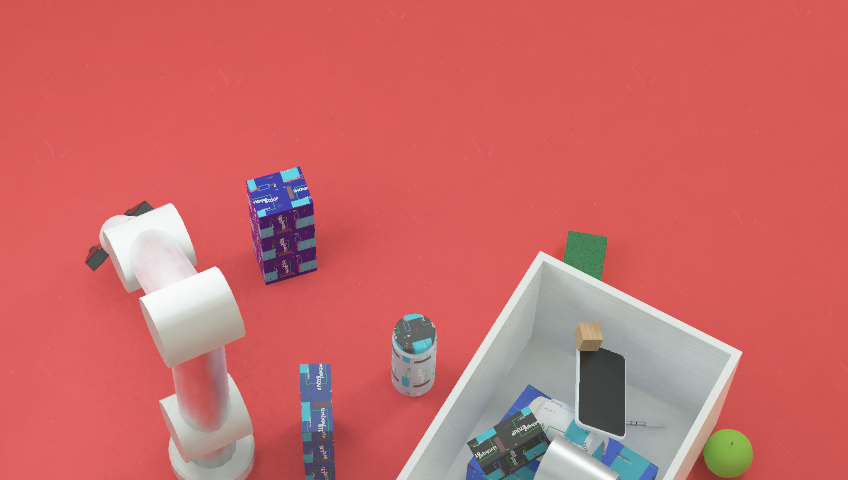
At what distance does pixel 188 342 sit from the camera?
2211mm

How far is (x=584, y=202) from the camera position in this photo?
2.86m

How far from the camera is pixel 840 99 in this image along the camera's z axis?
2.97 meters

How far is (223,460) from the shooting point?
258.5cm

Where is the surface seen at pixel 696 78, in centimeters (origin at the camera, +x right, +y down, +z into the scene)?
(42.5, -25.2, 298.1)

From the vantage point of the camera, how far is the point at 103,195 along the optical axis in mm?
2850

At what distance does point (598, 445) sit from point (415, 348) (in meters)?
0.28

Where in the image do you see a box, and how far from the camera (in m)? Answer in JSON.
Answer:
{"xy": [317, 421], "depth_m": 2.481}

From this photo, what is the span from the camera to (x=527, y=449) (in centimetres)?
246.0

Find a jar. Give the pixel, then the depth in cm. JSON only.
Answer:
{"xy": [414, 355], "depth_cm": 258.4}

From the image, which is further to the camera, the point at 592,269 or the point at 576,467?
the point at 592,269

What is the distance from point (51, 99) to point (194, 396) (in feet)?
2.45

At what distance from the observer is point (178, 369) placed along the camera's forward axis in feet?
7.62

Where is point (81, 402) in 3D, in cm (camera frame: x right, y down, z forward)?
(-48.0, 22.8, 267.8)

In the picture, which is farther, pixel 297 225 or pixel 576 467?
pixel 297 225

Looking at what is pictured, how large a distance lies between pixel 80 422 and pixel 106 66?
60.7 centimetres

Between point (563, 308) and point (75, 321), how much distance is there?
2.302 ft

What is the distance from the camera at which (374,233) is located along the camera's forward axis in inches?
111.30
